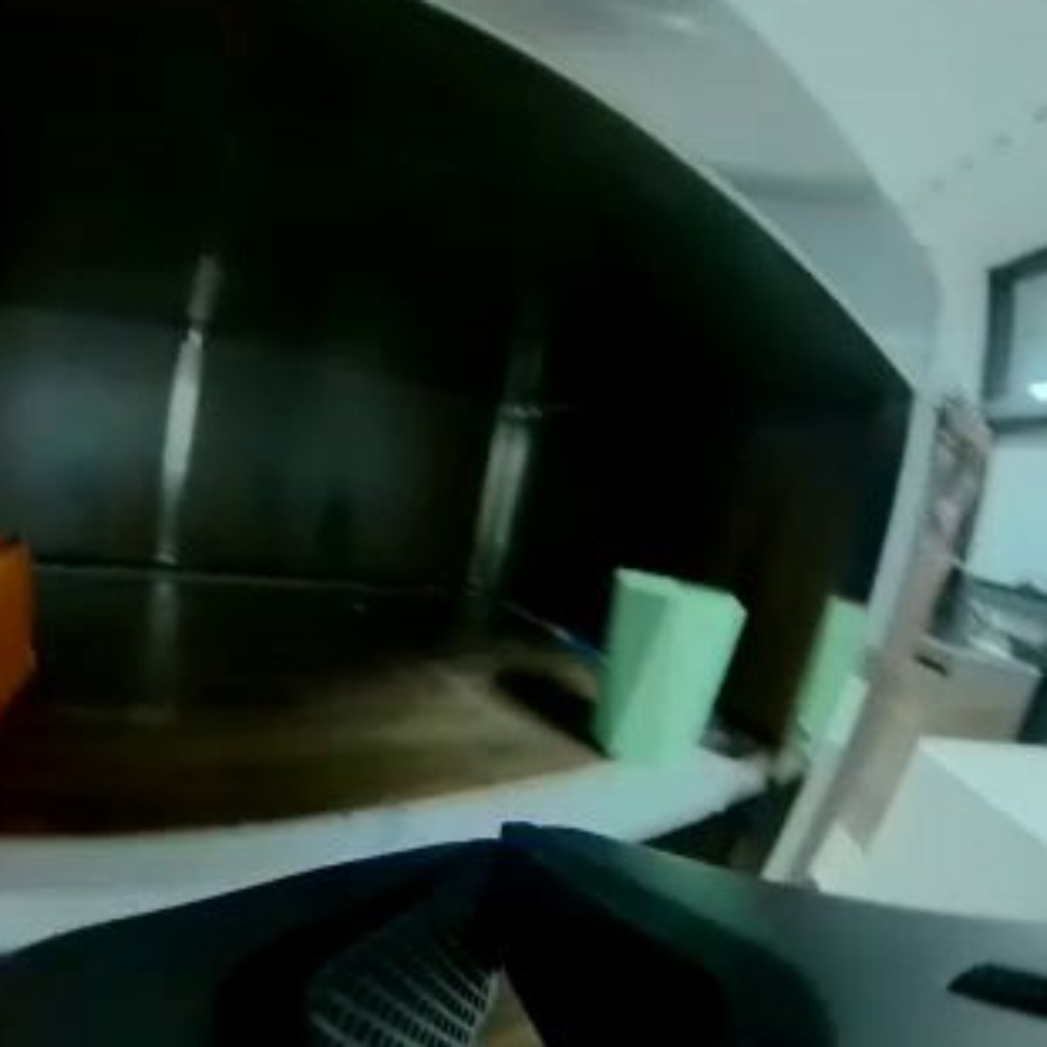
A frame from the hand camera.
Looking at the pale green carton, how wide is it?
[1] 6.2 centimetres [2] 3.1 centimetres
[1]

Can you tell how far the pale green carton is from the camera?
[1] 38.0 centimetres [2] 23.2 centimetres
[2]

